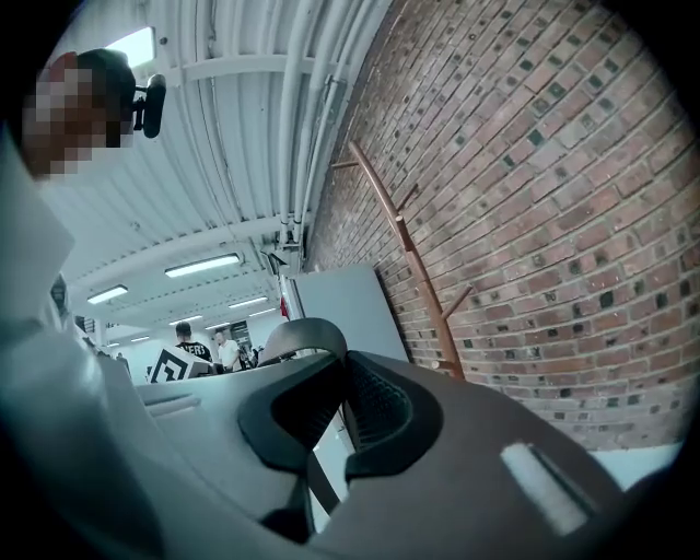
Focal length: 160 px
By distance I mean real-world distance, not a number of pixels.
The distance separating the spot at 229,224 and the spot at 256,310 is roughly 2.8 meters.
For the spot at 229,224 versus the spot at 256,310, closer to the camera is the spot at 229,224.
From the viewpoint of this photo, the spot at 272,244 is 2.8 meters away.
